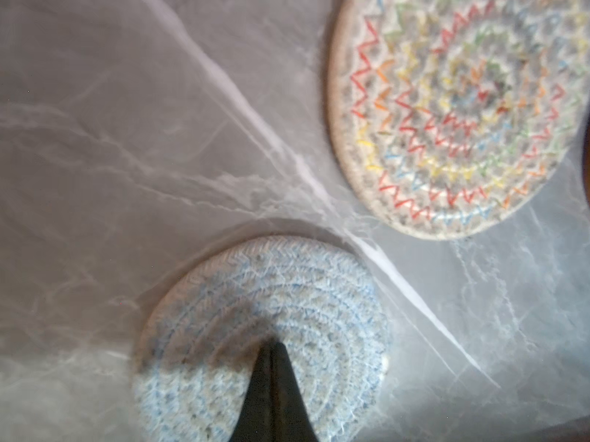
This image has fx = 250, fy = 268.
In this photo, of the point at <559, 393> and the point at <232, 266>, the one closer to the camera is the point at <232, 266>.
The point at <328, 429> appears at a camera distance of 0.114 m.
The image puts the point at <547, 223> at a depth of 0.127 m.
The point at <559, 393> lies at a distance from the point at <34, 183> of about 0.278 m.
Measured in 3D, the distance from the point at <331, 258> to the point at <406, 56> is 0.069 m.
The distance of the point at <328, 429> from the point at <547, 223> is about 0.135 m.
